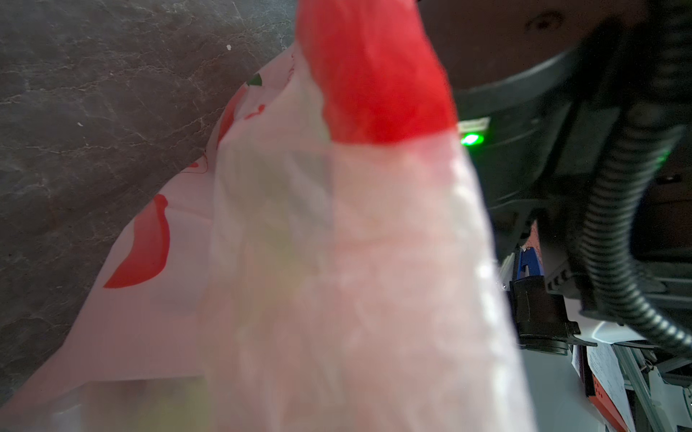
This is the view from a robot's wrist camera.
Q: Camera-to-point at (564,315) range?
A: 288 millimeters
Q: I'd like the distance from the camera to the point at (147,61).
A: 237 millimeters
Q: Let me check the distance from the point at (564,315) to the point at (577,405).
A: 420 millimeters
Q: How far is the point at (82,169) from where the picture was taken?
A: 190 millimeters
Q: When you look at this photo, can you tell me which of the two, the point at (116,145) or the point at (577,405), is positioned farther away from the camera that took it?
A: the point at (577,405)
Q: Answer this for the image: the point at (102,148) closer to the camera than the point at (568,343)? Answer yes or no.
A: yes
